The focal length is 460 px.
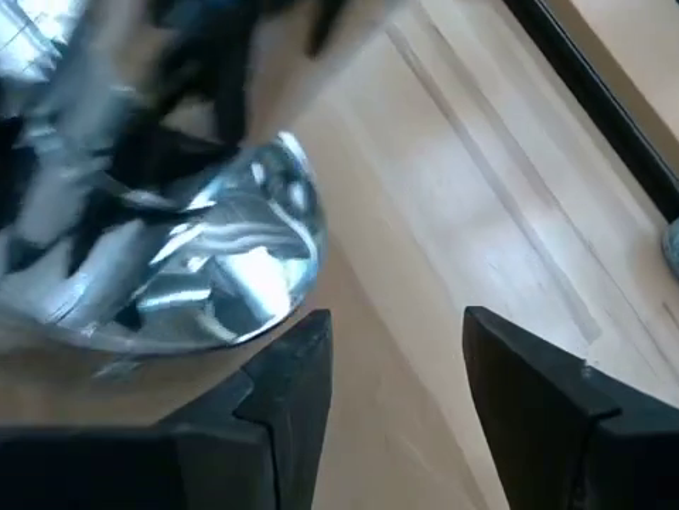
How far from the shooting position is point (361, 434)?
0.140m

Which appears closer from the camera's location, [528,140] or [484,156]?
[484,156]

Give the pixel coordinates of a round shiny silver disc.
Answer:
[200, 278]

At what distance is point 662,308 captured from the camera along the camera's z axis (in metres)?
0.280

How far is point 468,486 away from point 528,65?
0.325 metres

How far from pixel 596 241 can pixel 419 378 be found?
0.597 feet

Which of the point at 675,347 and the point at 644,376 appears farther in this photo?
the point at 675,347

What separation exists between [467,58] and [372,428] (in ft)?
0.844

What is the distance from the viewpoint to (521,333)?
3.41 inches

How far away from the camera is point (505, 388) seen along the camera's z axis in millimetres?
80

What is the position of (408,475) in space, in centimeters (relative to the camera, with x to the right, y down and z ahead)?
(2.1, 6.8, 14.1)

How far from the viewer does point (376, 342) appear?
16.0 cm

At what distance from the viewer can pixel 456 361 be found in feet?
0.568

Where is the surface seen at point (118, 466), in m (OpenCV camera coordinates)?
(-0.018, 0.017, 0.038)

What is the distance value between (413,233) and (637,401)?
139 mm

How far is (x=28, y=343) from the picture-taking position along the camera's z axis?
111mm

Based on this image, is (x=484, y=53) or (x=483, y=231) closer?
(x=483, y=231)

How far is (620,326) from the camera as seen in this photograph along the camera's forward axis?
24.4 cm
